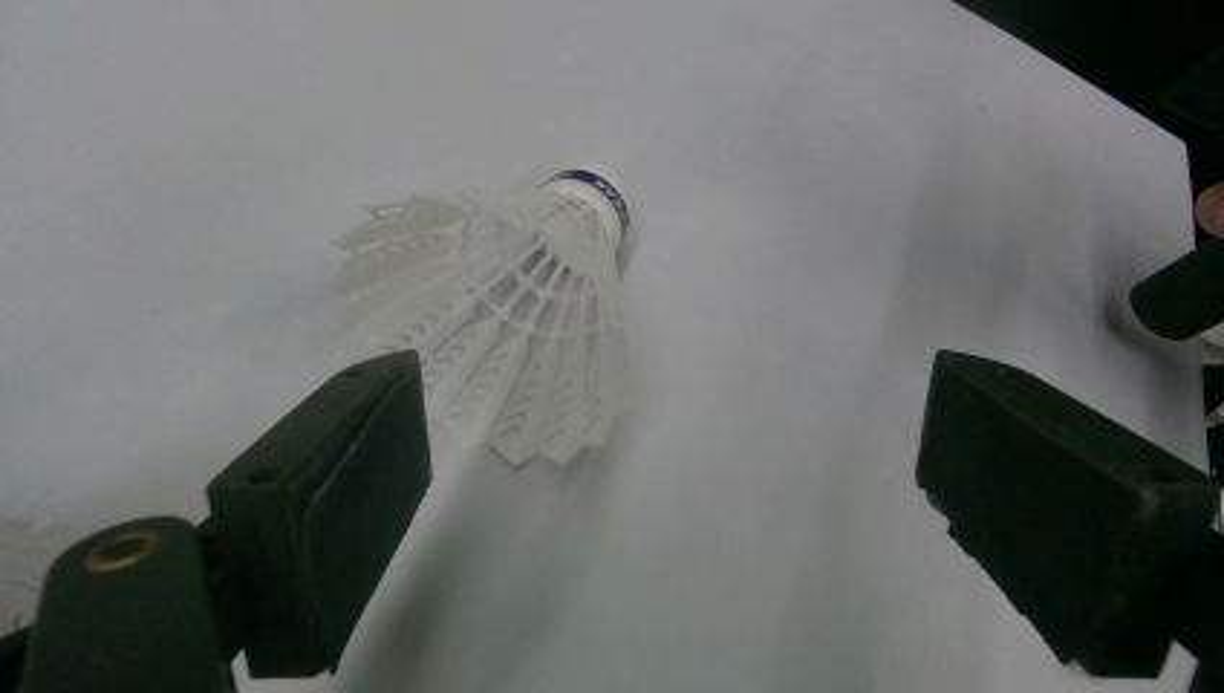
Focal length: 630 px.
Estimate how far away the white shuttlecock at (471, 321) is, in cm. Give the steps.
Actual size ≈ 6.8 cm
Opposite edges: (356, 329), (618, 311)
Size in pixels = √((618 - 356)² + (329 - 311)²) = 263 px
Distance from the camera = focal length · actual size / size in pixels = 630 · 6.8 / 263 = 16.3 cm
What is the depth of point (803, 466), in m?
0.164
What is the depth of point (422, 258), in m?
0.165
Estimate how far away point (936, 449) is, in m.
0.087
